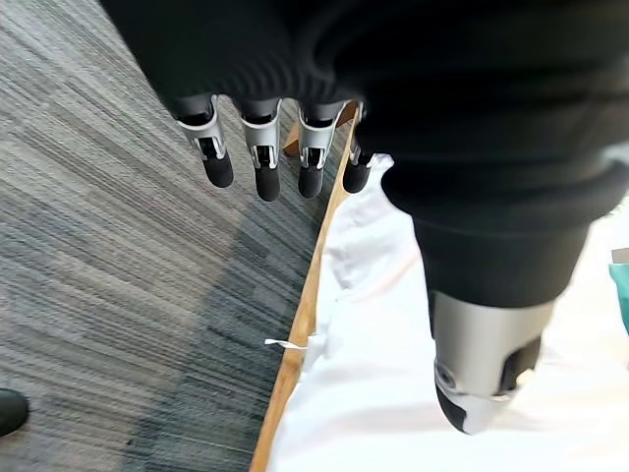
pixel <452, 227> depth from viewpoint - 6.4 centimeters
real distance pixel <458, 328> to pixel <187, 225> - 63.2 centimeters
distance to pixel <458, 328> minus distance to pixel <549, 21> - 4.0 centimeters
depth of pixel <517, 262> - 6.5 centimeters
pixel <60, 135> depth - 50.4 centimeters
